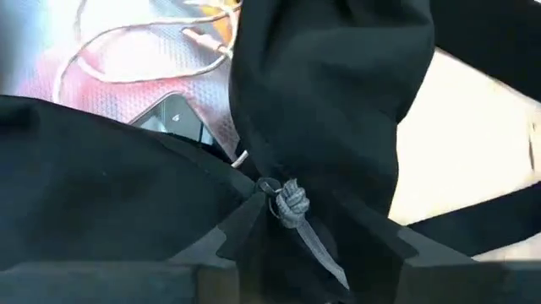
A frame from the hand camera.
How much lateral travel brings the tool tip in line with the strap near (x=487, y=226)? I need it in metres. Use signs: + is right.
0.113
If we only count the gripper's forward direction, how far is the strap near (x=487, y=226) from the fingertips? I need it in metres.
0.035
